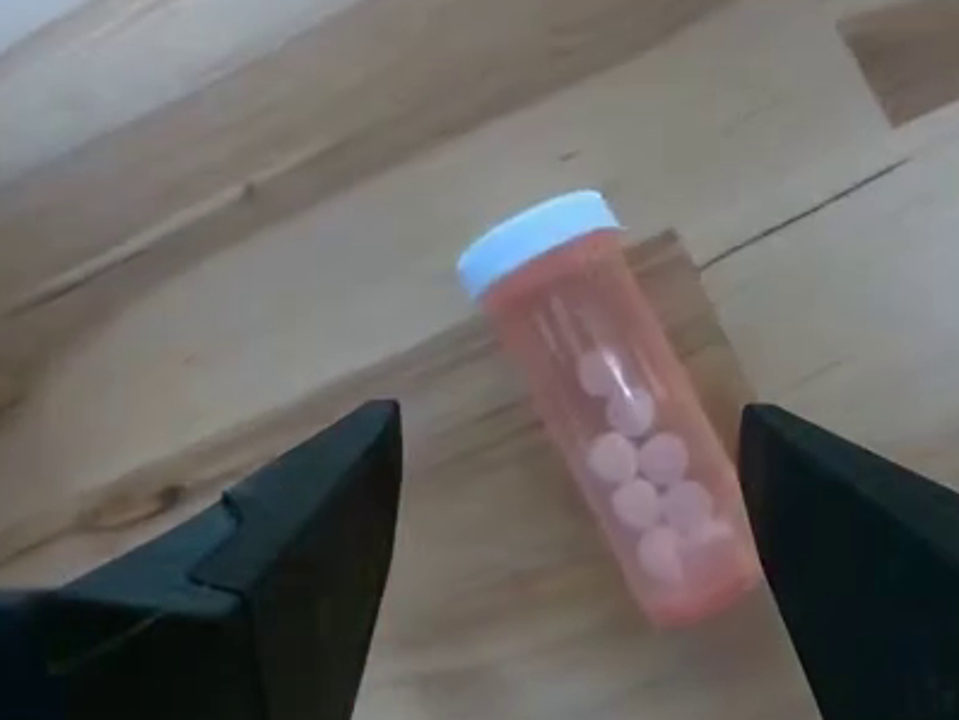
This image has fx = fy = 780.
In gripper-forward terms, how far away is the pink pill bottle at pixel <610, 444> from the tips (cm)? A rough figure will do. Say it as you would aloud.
One centimetre

